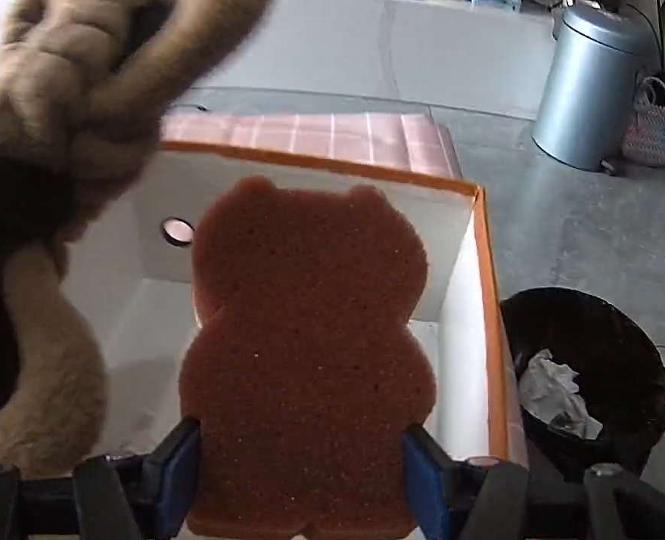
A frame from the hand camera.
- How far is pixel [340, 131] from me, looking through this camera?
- 57.0 centimeters
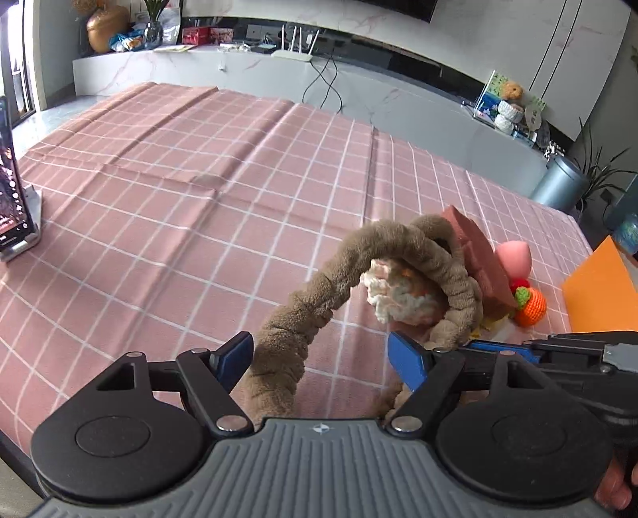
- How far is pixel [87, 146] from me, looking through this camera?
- 33.1 centimeters
